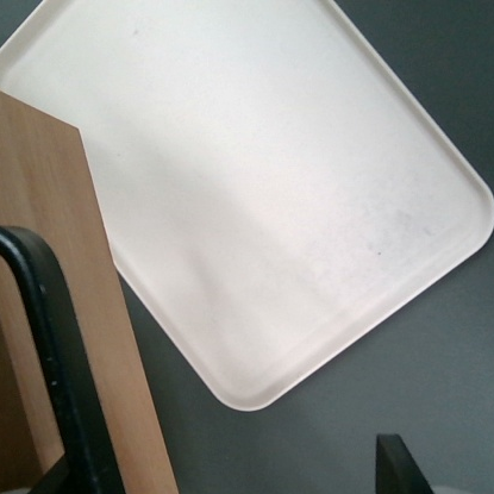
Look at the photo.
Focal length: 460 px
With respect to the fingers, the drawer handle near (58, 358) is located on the left.
